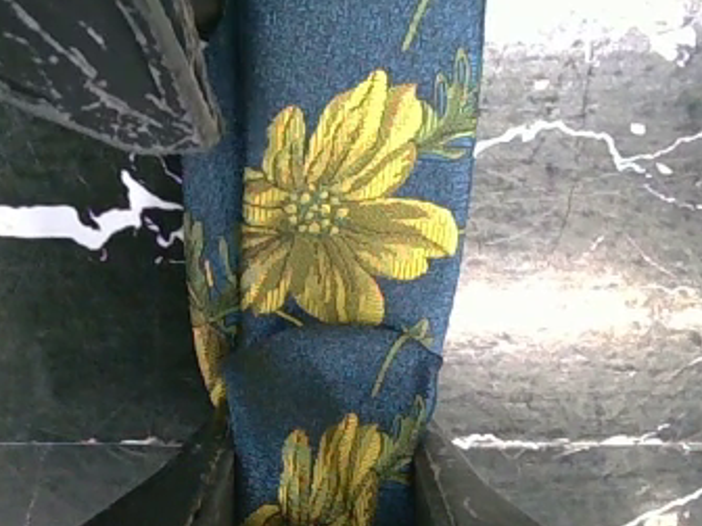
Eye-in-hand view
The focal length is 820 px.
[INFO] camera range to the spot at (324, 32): 12 cm
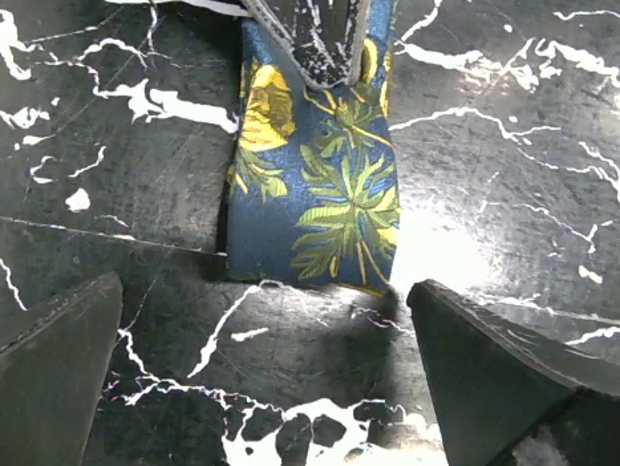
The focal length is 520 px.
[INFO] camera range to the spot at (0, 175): 15 cm
